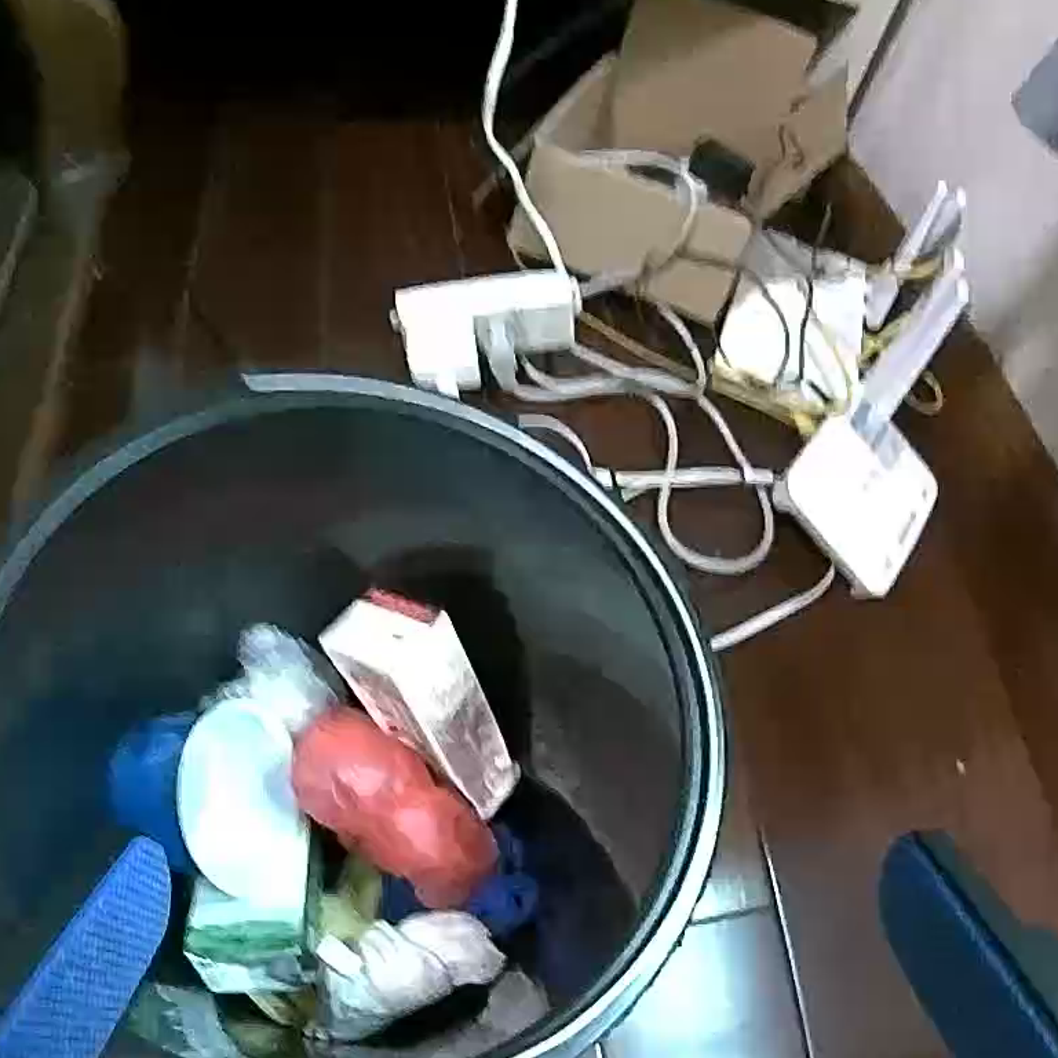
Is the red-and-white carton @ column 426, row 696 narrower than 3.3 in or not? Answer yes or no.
yes

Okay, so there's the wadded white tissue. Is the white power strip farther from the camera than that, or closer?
farther

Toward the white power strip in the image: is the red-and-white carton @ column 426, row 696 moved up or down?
up

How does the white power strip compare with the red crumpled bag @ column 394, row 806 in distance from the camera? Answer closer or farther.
farther

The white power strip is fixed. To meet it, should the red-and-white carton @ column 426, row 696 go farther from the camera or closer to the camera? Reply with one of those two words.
farther

